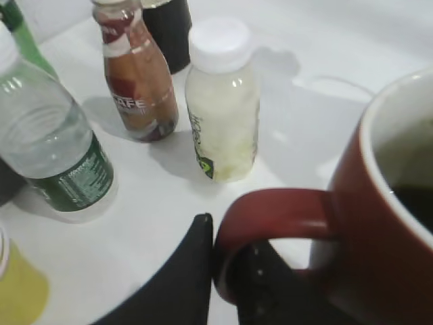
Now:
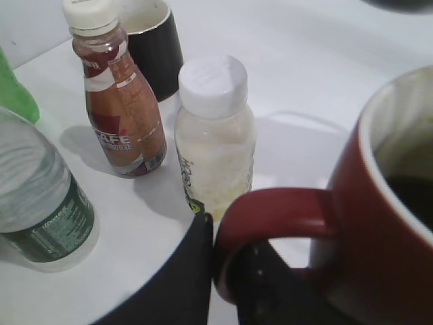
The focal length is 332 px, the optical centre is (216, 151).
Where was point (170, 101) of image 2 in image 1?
[181, 74]
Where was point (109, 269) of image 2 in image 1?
[128, 221]
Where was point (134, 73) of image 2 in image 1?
[148, 40]
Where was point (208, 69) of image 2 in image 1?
[215, 29]
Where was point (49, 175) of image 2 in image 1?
[73, 128]
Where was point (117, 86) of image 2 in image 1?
[132, 52]
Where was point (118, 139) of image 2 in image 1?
[133, 103]
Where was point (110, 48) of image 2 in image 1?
[126, 15]
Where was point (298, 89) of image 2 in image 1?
[306, 61]
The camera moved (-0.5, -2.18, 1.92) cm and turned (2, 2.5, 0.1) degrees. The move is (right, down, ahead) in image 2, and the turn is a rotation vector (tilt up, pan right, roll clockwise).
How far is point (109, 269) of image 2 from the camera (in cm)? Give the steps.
Same point in image 1: (128, 221)
Lens distortion: small
With the camera's turn undone = (128, 221) rotated by (-2, -2.5, -0.1) degrees = (112, 234)
Disparity in y = 234 − 269 = -35 px
Pixels from centre = 234 − 151 = 83 px
Depth = (focal length × move down − pixels from centre × move ahead) / disparity = (332 × (-2.18) − 83 × 1.92) / (-35) = (-723.76 − 159.36) / (-35) = -883.12 / (-35) = 25.2 cm
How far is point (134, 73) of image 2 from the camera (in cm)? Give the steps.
Same point in image 1: (148, 40)
Lens distortion: small
With the camera's turn undone = (148, 40) rotated by (-2, -2.5, -0.1) degrees = (133, 52)
Disparity in y = 52 − 73 = -21 px
Pixels from centre = 52 − 151 = -99 px
Depth = (focal length × move down − pixels from centre × move ahead) / disparity = (332 × (-2.18) − (-99) × 1.92) / (-21) = (-723.76 − (-190.08)) / (-21) = -533.68 / (-21) = 25.4 cm
